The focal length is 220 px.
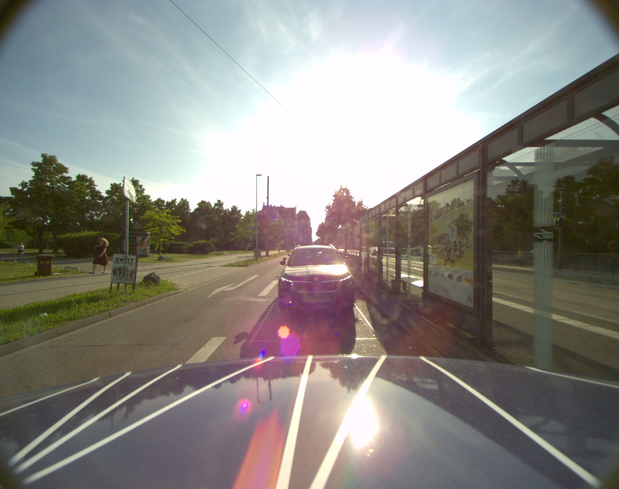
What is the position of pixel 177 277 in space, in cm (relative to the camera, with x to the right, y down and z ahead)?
(-675, 154, 1096)

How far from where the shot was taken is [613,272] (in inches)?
396

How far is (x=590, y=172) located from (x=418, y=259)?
21.4 meters

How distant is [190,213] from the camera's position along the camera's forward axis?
49221mm

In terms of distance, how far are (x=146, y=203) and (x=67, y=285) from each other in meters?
40.4

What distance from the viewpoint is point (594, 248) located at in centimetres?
1943

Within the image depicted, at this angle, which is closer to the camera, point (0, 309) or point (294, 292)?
point (294, 292)

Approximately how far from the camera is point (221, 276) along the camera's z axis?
1207 centimetres

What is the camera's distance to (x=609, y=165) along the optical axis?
2820mm

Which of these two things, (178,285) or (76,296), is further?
(178,285)

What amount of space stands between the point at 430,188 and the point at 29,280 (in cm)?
1467

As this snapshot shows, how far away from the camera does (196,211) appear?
53.5m

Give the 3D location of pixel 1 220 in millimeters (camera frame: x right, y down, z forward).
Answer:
(-23043, -2006, 16217)

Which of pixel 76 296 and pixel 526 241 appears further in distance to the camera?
pixel 526 241

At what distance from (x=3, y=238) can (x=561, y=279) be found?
35.6m

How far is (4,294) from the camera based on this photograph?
6.69 m

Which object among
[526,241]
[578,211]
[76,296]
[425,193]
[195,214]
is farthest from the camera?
[195,214]

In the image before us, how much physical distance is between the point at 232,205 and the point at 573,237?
63122mm

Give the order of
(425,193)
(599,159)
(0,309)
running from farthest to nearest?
(0,309)
(425,193)
(599,159)

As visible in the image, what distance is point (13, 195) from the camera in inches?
1124

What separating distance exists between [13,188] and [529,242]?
61.6 m

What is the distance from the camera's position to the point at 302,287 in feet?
14.7

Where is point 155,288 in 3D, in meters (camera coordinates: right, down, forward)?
(-5.51, 1.46, 7.72)
